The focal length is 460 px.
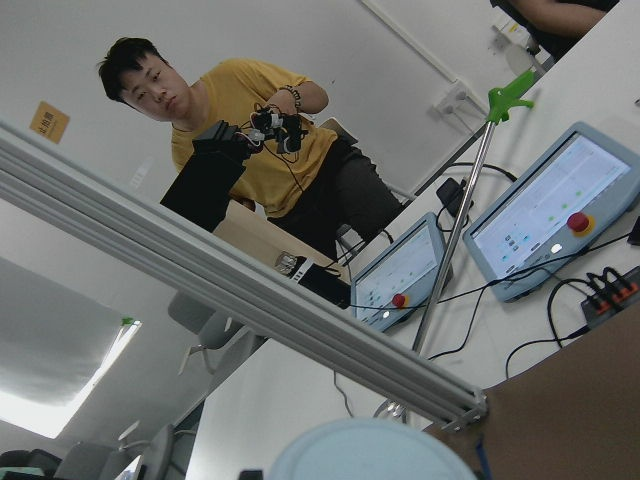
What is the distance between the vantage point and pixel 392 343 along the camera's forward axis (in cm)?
53.7

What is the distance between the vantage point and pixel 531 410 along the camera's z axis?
0.541 meters

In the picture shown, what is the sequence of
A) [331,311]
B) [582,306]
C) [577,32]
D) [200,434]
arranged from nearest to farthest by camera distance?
[331,311]
[582,306]
[577,32]
[200,434]

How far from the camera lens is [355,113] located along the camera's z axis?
235.7 cm

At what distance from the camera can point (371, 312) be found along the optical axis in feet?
3.545

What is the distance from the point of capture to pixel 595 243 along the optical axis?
2.307ft

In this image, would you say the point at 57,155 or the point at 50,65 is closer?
the point at 57,155

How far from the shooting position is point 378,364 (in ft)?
1.734

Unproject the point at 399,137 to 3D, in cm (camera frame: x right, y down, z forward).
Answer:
(41.2, -53.2, 243.5)

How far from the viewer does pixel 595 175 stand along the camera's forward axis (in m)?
0.739

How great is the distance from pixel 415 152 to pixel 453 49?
539 millimetres

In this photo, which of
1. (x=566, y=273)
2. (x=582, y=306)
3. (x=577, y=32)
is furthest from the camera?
(x=577, y=32)

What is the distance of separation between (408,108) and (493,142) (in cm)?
134.7

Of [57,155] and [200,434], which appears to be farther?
[200,434]

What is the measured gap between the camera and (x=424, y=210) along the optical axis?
1156mm

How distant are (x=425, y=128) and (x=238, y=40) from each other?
1024 millimetres

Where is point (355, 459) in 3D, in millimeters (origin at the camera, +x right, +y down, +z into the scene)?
(12, 79, 165)

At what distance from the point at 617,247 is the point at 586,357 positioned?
0.237 metres

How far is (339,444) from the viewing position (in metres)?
0.171

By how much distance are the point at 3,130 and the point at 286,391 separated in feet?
3.448

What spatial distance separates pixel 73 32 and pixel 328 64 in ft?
3.963

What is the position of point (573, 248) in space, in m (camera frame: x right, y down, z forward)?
(0.383, 0.015, 0.702)

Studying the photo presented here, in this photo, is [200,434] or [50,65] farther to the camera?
[50,65]
